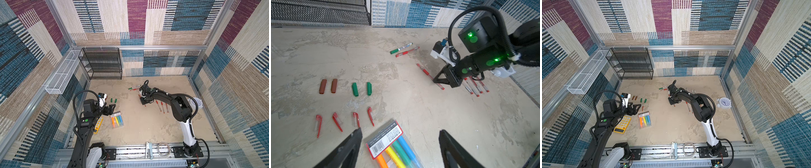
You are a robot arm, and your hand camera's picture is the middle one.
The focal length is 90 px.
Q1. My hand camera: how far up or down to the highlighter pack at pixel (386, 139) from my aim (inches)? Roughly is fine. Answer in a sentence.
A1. In the tool frame, the up-or-down offset from the tool line to the highlighter pack at pixel (386, 139) is 6 inches down.

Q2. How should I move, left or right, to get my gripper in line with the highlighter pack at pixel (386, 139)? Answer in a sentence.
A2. In this image, the highlighter pack at pixel (386, 139) sits on the gripper's left.

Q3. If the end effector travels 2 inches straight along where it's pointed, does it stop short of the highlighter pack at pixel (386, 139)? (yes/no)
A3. yes

